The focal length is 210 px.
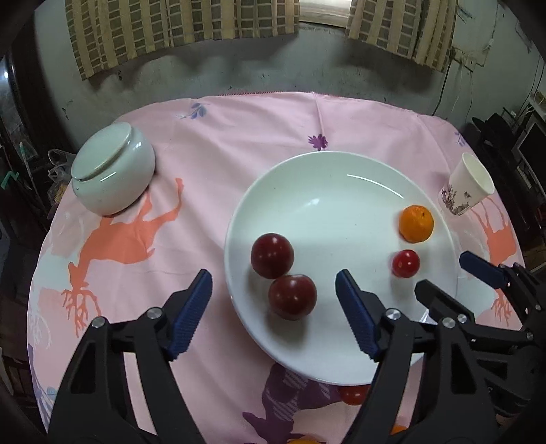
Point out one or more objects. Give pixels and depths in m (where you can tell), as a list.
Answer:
- lidded white jar (113,171): 0.194 m
- small red tomato (405,263): 0.171 m
- pink deer-print cloth (212,143): 0.281 m
- paper cup (468,186)
- white plate (341,205): 0.239 m

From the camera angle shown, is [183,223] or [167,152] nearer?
[183,223]

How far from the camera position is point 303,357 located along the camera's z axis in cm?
14.3

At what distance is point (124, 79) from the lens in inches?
23.60

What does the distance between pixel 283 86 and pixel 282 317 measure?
86.9 cm

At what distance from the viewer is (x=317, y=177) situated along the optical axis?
0.809ft

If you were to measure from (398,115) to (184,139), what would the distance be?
1.386ft

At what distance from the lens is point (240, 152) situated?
27.6 centimetres

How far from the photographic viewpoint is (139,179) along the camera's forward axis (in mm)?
234

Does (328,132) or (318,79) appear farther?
(318,79)

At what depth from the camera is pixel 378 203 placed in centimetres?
23.9

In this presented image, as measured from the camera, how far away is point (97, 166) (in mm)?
177

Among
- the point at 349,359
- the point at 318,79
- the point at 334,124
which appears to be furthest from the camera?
the point at 318,79

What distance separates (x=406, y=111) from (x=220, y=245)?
476mm

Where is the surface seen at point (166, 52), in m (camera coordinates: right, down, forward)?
(-0.420, -0.648, 0.553)

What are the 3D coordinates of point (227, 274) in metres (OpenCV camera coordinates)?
(-0.038, 0.048, 0.168)

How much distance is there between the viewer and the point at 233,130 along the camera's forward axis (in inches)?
12.07

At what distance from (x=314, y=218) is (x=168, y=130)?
0.28m
